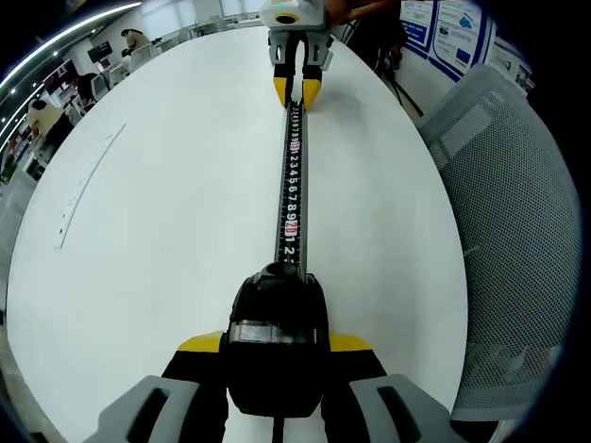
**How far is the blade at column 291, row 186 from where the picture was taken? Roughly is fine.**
The depth is 20 centimetres.

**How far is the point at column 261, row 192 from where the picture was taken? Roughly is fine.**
The depth is 20 centimetres.

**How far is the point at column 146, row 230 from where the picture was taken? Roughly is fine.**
The depth is 18 centimetres.

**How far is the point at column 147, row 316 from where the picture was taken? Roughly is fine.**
The depth is 14 centimetres.

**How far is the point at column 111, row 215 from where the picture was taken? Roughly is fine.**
The depth is 19 centimetres.

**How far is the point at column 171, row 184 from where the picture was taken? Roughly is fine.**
The depth is 20 centimetres.

